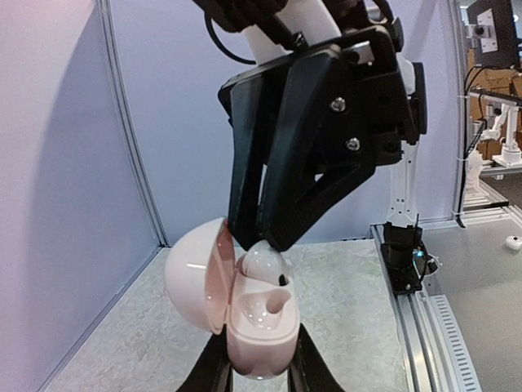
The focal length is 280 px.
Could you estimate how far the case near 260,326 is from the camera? Its depth is about 6.7 centimetres.
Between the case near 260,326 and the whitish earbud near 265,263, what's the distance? About 2.3 centimetres apart.
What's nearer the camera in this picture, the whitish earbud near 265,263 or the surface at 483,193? The closer one is the whitish earbud near 265,263.
